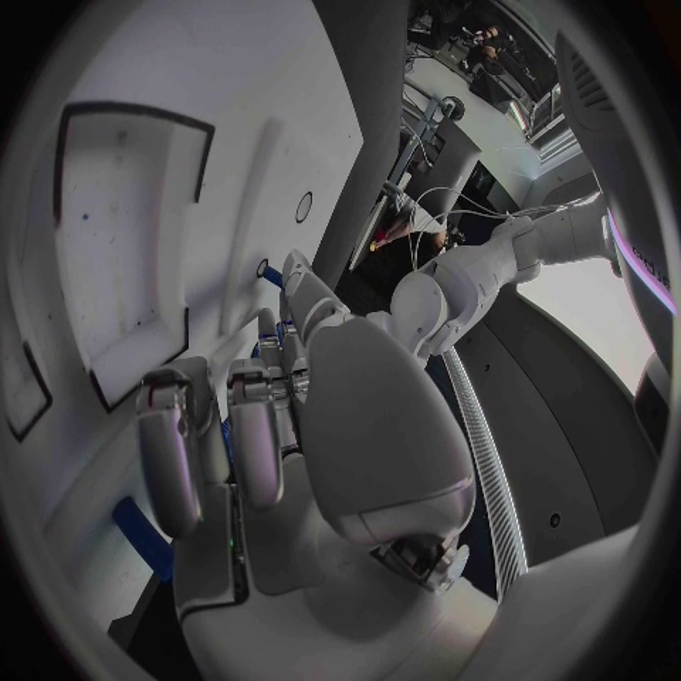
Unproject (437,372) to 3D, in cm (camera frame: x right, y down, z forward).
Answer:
(131.3, 33.3, 222.6)

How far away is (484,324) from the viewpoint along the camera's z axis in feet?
6.139

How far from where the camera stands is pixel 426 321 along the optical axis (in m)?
0.218

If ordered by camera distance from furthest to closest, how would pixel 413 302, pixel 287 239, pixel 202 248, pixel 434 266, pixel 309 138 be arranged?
pixel 434 266 > pixel 413 302 > pixel 287 239 > pixel 309 138 > pixel 202 248

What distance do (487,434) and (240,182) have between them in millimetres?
2100

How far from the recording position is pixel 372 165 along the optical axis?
0.273m

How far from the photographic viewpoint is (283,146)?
0.250 ft

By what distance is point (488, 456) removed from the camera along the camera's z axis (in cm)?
123.3

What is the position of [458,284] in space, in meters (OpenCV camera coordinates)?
(0.185, -0.067, 0.246)

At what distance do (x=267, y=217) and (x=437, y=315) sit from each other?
0.200m

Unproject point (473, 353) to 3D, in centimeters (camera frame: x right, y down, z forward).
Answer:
(167.7, 13.6, 196.3)

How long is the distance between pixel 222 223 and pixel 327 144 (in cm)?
9.5

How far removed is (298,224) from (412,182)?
50.66 inches

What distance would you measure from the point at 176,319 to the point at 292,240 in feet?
0.359

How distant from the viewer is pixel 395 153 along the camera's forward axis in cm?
39.0

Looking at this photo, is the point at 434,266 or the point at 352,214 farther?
the point at 352,214

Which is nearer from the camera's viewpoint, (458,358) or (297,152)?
(297,152)

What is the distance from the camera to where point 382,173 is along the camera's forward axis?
1.269 ft

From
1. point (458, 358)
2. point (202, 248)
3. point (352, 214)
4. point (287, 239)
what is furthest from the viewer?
point (458, 358)

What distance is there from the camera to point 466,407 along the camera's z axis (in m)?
1.776

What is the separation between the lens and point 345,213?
281mm

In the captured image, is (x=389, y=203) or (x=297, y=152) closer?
(x=297, y=152)

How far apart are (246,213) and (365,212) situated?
42.7cm
